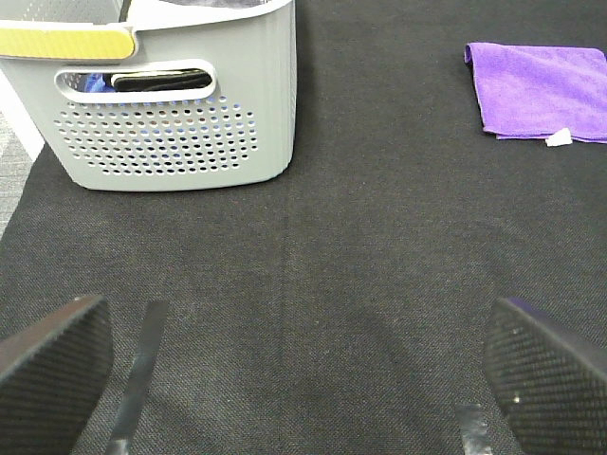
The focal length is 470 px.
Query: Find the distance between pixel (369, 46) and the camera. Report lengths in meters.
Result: 0.609 m
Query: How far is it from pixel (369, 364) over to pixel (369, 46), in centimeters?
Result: 41.7 cm
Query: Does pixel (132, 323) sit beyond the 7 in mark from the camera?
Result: yes
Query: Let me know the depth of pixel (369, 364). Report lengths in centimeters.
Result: 34.9 cm
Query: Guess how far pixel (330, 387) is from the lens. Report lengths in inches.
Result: 13.4 in
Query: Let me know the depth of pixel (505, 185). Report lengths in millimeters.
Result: 454 mm
